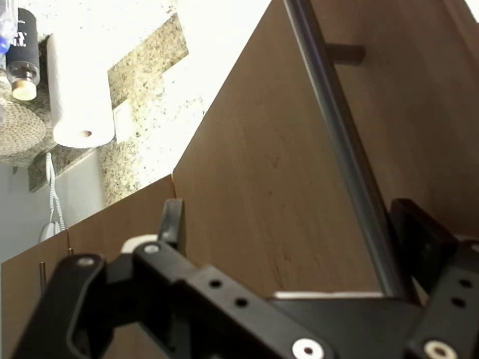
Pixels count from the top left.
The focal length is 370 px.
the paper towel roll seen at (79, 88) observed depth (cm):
97.0
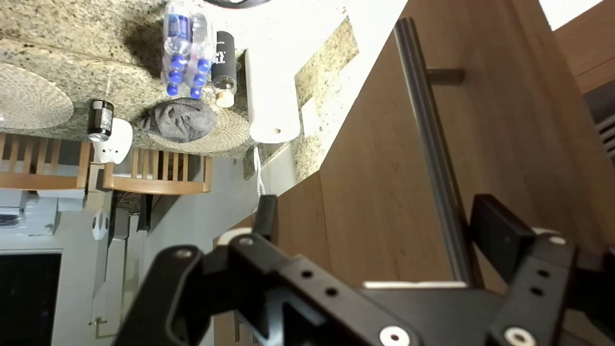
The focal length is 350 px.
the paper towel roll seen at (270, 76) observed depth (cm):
109.0
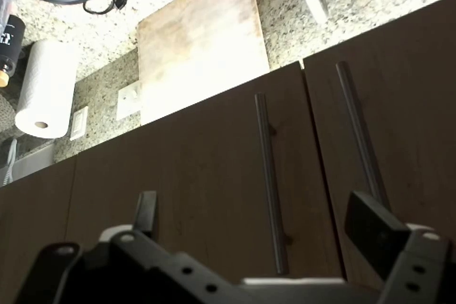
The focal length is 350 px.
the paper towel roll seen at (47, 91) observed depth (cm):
109.2
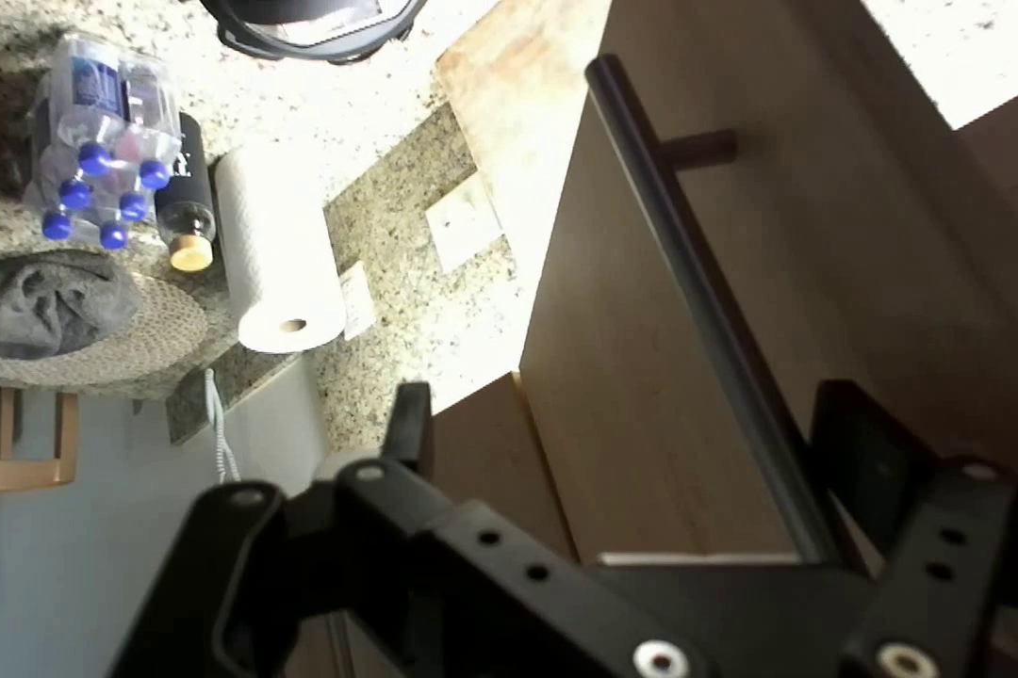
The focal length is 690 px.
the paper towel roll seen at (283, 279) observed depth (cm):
98.3
